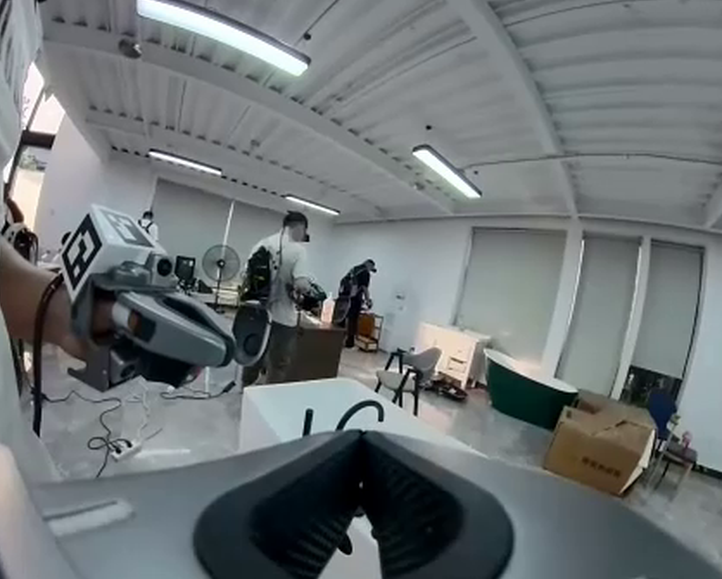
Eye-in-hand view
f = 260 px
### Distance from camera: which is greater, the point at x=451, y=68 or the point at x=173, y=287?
point at x=451, y=68

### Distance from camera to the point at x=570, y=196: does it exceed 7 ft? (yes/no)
Yes

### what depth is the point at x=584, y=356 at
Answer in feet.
9.3

